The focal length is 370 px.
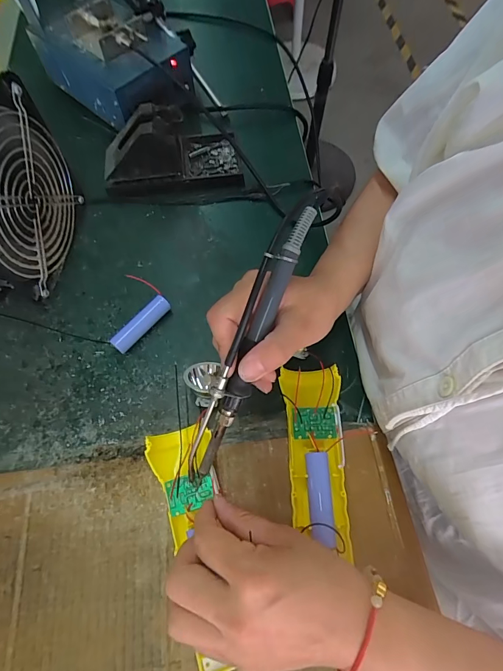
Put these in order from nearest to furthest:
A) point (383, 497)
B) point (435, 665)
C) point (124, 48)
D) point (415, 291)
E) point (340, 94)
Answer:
point (435, 665)
point (415, 291)
point (383, 497)
point (124, 48)
point (340, 94)

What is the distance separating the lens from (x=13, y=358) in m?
0.337

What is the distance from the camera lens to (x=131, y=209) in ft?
1.335

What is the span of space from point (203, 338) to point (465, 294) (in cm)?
22.4

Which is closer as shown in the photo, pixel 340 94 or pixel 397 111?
pixel 397 111

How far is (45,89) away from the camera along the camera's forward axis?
40.3 centimetres

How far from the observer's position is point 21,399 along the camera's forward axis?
0.324 meters

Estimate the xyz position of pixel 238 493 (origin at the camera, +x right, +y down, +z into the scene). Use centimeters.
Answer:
(-1.1, 12.7, 29.5)

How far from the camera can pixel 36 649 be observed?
0.251m

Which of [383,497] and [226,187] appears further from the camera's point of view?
[226,187]

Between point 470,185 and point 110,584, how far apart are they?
358 mm

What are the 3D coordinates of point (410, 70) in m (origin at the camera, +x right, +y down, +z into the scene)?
(0.546, -0.911, 1.263)

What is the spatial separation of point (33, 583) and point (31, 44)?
488mm

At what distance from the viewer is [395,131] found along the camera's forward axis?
1.031ft

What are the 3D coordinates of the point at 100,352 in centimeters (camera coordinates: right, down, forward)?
(-14.2, 1.6, 34.5)

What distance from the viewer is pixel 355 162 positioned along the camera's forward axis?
1.270 m

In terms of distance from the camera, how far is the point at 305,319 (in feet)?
0.830

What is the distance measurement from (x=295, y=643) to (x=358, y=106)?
52.27 inches

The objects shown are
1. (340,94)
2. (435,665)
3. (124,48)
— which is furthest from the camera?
(340,94)

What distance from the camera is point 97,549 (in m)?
0.276

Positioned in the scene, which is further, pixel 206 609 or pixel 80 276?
pixel 80 276

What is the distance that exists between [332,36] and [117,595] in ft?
3.565

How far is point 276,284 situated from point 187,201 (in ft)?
0.743
